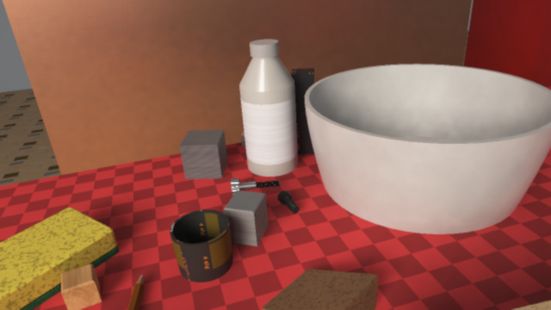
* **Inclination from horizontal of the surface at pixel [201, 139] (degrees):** 0
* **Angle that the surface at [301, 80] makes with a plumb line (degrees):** 0
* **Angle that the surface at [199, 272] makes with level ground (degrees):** 88
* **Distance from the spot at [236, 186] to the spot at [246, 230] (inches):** 3.1
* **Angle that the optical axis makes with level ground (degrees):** 26
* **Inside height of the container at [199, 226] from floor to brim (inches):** 1.2
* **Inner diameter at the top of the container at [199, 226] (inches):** 1.7
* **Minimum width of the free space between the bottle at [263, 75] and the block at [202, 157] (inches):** 1.0
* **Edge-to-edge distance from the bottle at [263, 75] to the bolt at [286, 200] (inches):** 2.0
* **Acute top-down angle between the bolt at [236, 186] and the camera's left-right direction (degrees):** 5
